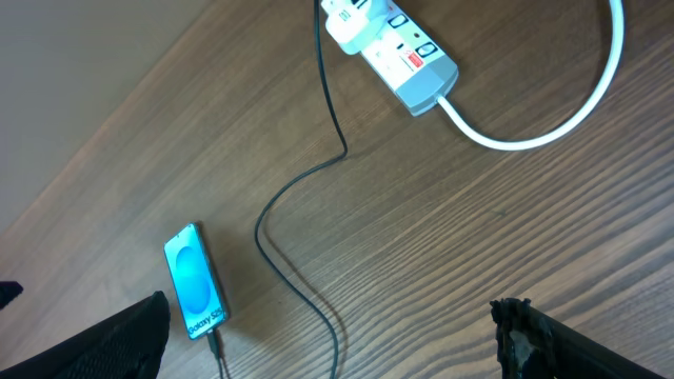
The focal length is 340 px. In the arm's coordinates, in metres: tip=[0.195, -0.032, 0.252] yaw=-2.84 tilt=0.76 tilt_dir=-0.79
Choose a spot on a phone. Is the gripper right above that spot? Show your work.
Phone: at (195, 283)
Where the gripper would land: (445, 282)
Offset right in the image ≈ -0.321 m
Offset up in the image ≈ -0.009 m
Image right, in the arm's axes = (cos(yaw), sin(yaw)) = (cos(-2.84), sin(-2.84)) = (-0.955, -0.297)
Image up, in the arm's axes = (-sin(yaw), cos(yaw)) = (0.297, -0.955)
Move = offset right × image right + offset up × image up = -0.321 × (-0.955, -0.297) + (-0.009) × (0.297, -0.955) = (0.304, 0.104) m
Goal = tip + move = (0.195, -0.032) + (0.304, 0.104) = (0.499, 0.072) m
Length of the move = √(0.304² + 0.104²) = 0.321 m
Lined up (within 0.02 m)? 0.321 ≥ 0.02, so no
